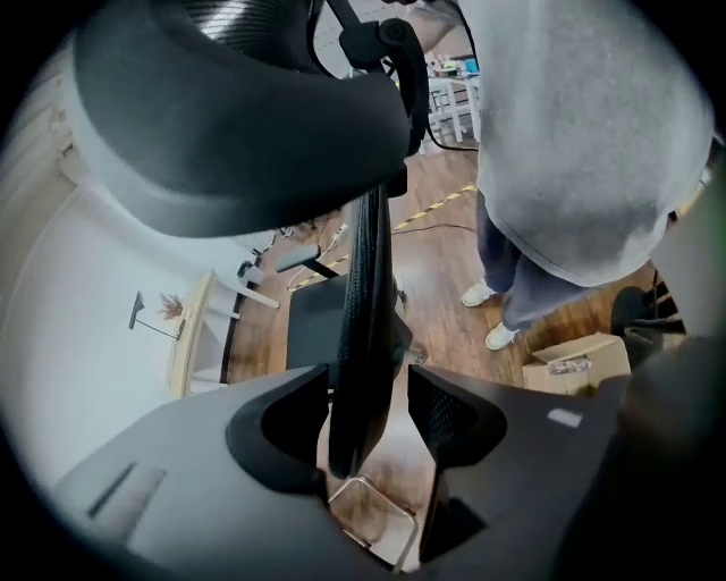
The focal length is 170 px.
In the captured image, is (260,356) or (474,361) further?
(260,356)

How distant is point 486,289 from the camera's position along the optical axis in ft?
2.554

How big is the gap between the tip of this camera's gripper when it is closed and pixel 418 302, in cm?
94.8

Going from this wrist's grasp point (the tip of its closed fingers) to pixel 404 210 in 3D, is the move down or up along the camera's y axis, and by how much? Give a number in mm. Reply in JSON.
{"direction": "up", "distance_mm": 712}

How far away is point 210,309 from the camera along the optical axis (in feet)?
5.333

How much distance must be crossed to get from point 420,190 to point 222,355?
111.36 inches

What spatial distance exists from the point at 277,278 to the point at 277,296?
26.6 centimetres

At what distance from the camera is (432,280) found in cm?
101.9

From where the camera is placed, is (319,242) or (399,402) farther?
(319,242)

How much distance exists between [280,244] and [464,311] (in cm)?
228.3

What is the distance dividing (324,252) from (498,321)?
4.882ft

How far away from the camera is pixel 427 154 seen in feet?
5.366

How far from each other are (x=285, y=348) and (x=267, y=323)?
44.2 cm

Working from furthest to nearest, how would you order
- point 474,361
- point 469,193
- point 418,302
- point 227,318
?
point 227,318 → point 469,193 → point 418,302 → point 474,361

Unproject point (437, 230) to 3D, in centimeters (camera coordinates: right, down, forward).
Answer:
(51.8, -40.5, 115.2)

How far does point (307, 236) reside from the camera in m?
1.921

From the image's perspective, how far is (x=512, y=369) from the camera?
2.053 ft

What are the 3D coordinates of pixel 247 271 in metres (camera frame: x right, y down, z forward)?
(-1.417, -0.182, 1.826)

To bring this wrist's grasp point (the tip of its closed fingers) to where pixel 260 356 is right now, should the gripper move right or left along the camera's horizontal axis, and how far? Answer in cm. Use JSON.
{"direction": "left", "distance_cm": 103.8}

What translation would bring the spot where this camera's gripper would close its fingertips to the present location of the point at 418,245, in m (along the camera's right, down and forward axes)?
(0.366, -0.348, 1.064)

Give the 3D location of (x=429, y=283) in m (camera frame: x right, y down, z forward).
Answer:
(0.395, -0.023, 1.023)

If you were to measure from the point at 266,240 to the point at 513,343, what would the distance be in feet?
9.439

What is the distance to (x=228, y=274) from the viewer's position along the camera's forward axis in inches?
71.19

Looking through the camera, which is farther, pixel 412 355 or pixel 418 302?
pixel 418 302

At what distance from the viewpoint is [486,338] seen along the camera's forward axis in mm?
747

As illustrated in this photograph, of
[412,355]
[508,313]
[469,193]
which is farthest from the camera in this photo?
[469,193]

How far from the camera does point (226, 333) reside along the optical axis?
1.759 m
